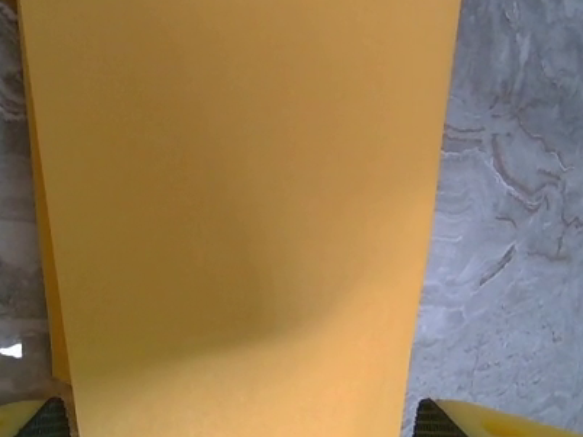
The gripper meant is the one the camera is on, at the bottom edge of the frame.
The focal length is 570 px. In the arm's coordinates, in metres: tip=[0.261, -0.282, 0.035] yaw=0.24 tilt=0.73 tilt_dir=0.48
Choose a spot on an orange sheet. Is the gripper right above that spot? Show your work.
Orange sheet: pixel (241, 28)
Where the gripper would land: (180, 387)
Gap right in the image ≈ 0.013 m
Gap up in the image ≈ 0.063 m
Image right, in the arm's axes = (cos(yaw), sin(yaw)) = (cos(0.24), sin(0.24)) = (0.971, 0.238)
Image up, in the arm's axes = (-sin(yaw), cos(yaw)) = (-0.238, 0.971)
Move = gap right * image right + gap up * image up = 0.013 * (0.971, 0.238) + 0.063 * (-0.238, 0.971) = (-0.002, 0.064) m
New position = tip + move = (0.261, -0.282) + (-0.002, 0.064) = (0.259, -0.218) m
Distance to move = sqrt((-0.002)^2 + 0.064^2) = 0.064 m
Lined up (within 0.02 m)? 0.064 >= 0.02, so no
